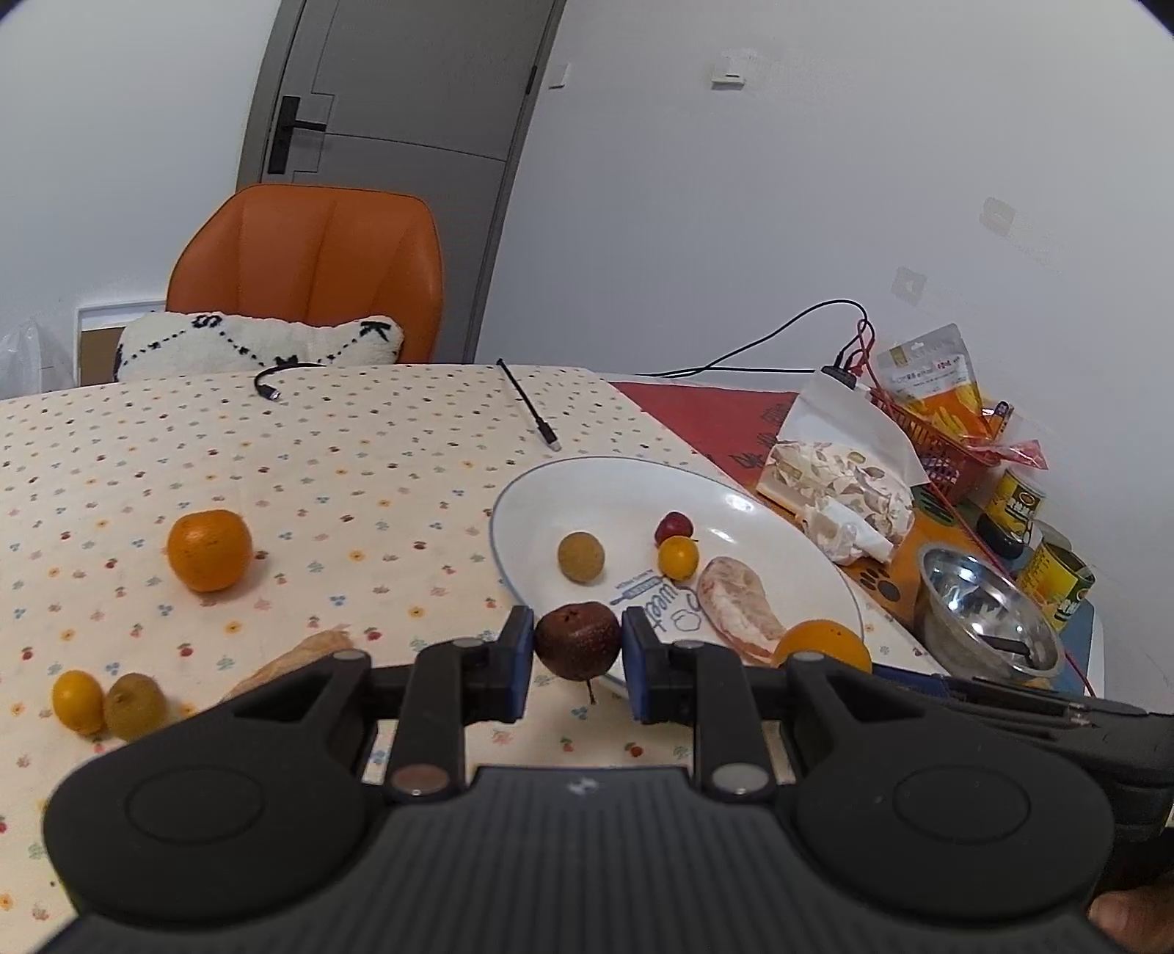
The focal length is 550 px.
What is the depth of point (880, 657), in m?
0.298
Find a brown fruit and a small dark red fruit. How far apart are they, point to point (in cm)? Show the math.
Brown fruit: at (577, 637), depth ≈ 14.3 cm
Small dark red fruit: at (674, 525), depth ≈ 32.7 cm
Difference in the image plane ≈ 6.0 cm
Depth difference = 32.7 − 14.3 = 18.4 cm
Total distance = √(difference in the image plane² + depth difference²) = √(6.0² + 18.4²) = 19.4 cm
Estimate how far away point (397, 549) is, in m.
0.284
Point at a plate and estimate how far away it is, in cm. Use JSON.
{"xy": [613, 498], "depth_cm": 34.6}
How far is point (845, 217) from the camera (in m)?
0.790
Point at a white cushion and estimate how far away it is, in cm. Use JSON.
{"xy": [161, 343], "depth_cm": 60.2}
